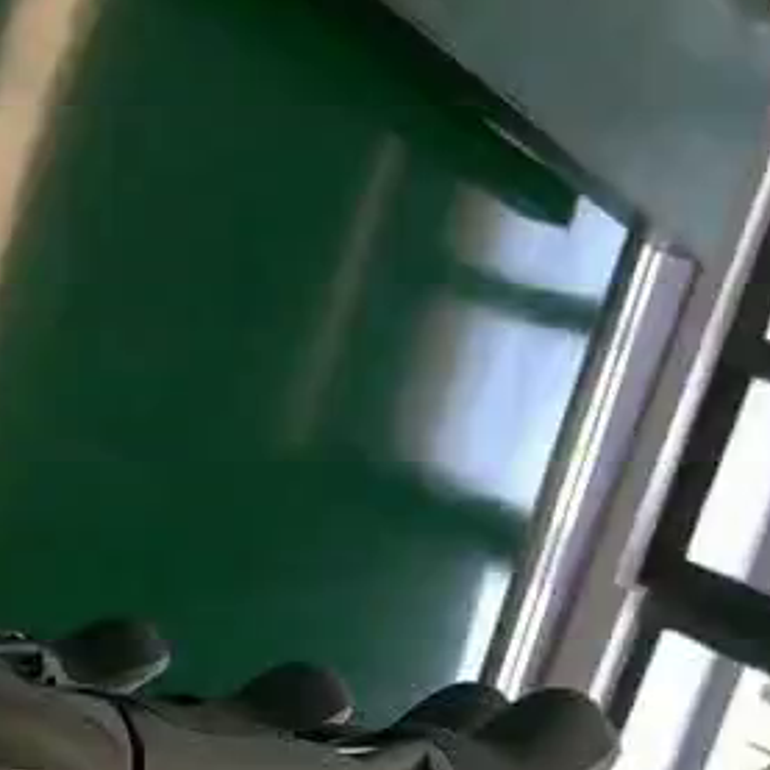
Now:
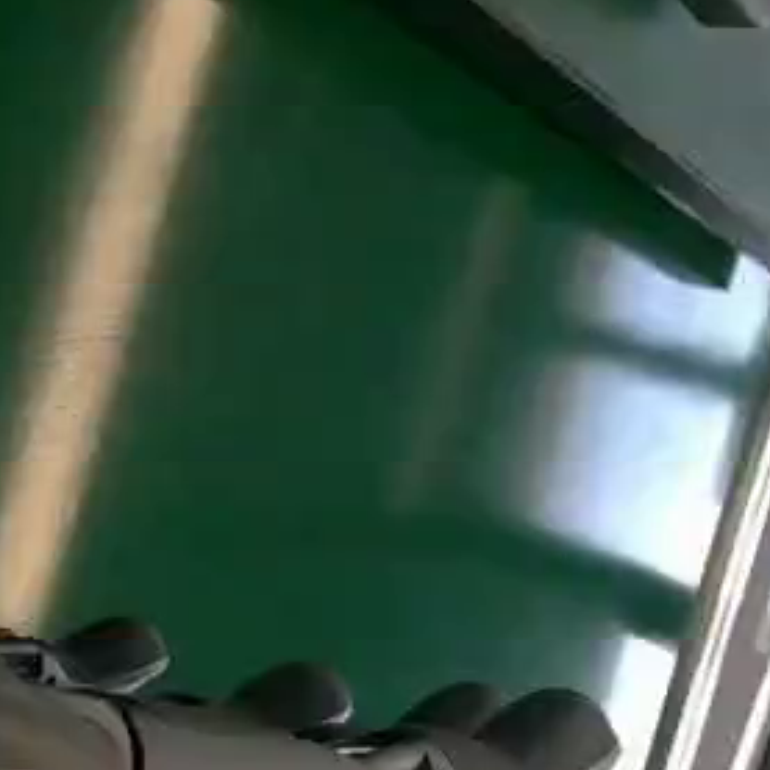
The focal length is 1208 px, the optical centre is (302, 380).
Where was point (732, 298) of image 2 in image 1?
[569, 236]
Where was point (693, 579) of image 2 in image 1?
[531, 504]
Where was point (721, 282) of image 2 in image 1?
[563, 221]
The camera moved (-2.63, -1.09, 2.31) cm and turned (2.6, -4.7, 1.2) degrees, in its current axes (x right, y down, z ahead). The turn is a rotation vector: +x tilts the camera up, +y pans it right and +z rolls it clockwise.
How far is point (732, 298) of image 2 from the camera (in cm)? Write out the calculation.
Same point in image 1: (569, 236)
Lens distortion: small
Corrected for the turn = (569, 236) rotated by (-2.6, 4.7, -1.2) degrees = (671, 282)
Shift in x = 671 − 732 = -61 px
Pixels from centre = 671 − 302 = 369 px
Depth = (focal length × move right − pixels from centre × move ahead) / shift = (1208 × (-2.63) − 369 × 2.31) / (-61) = (-3177.04 − 852.39) / (-61) = -4029.43 / (-61) = 66.1 cm
